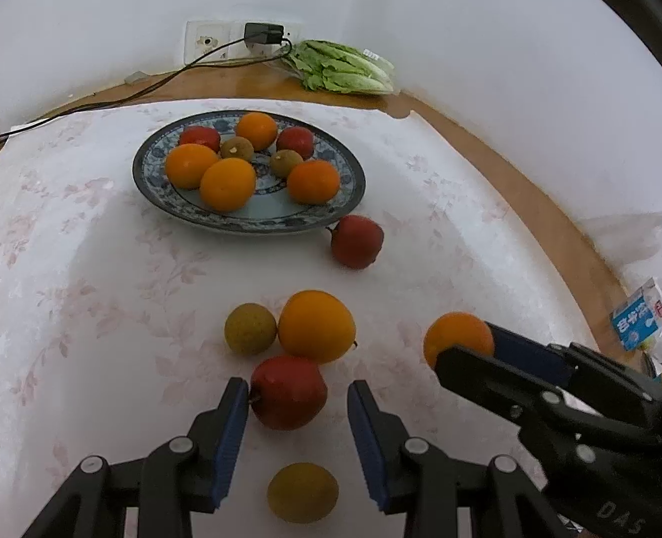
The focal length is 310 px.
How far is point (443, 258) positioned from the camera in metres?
0.233

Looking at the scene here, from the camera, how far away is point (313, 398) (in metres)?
0.111

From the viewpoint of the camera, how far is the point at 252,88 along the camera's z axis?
385 mm

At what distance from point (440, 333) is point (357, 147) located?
24.6 cm

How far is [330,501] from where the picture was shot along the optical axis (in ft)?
0.291

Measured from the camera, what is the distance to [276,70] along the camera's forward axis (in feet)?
1.554

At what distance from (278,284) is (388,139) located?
26.7 centimetres

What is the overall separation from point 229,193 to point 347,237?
7.4 centimetres

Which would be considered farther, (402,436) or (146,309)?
(146,309)

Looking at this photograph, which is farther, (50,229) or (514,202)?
(514,202)

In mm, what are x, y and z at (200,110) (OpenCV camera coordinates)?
(-144, -191, 300)

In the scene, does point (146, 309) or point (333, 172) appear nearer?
point (146, 309)

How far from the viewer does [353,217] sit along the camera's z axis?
185mm

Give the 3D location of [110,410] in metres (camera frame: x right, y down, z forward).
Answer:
(-0.096, 0.060, 0.098)

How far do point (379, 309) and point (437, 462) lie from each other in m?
0.117

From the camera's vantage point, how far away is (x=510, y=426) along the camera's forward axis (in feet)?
0.508

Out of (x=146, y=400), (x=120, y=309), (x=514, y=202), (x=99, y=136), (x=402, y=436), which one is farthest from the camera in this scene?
(x=514, y=202)

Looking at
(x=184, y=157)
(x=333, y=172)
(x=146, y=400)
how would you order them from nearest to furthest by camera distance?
(x=146, y=400) → (x=184, y=157) → (x=333, y=172)

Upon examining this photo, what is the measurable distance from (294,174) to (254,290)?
0.085 metres

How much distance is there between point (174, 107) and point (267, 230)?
262 millimetres

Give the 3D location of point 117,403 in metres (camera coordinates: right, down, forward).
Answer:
(-0.094, 0.057, 0.101)

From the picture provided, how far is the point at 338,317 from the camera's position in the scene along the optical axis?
13.5cm

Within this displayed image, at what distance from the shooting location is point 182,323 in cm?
13.7
